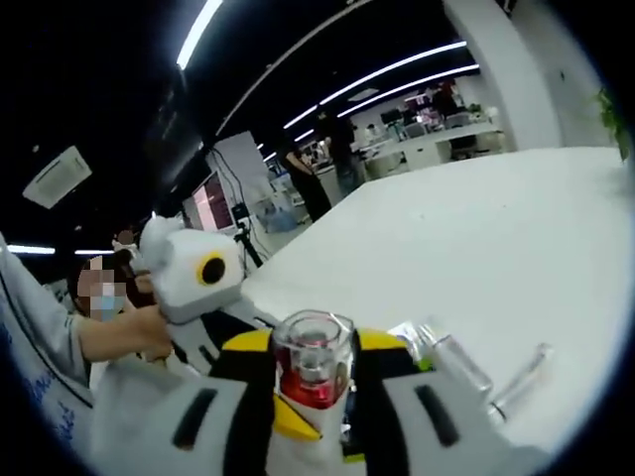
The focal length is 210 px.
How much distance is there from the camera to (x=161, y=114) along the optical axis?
54.9 cm

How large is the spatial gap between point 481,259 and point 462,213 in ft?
0.609

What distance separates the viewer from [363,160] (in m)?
2.333

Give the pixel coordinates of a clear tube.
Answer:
[451,362]

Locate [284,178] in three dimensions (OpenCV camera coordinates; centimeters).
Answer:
(-54.7, -102.1, 353.5)

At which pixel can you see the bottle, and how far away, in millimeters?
(313,370), 88 millimeters

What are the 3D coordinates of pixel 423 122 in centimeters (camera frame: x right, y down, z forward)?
(235.2, -250.6, 360.4)

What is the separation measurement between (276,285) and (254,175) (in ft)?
15.099

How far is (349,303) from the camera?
0.339 m

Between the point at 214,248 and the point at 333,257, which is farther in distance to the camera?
the point at 333,257

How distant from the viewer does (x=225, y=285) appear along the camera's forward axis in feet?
0.495

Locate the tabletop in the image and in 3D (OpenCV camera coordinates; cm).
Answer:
(476, 229), at (32.4, -1.5, 32.7)

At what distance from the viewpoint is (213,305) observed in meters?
0.148

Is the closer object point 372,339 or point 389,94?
point 372,339

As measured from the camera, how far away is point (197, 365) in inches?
4.07

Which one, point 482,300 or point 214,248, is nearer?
point 214,248

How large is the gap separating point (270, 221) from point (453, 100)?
14.268ft

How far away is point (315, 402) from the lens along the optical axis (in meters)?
0.087

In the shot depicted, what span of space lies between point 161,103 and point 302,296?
869 millimetres

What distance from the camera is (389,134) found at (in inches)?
176.00
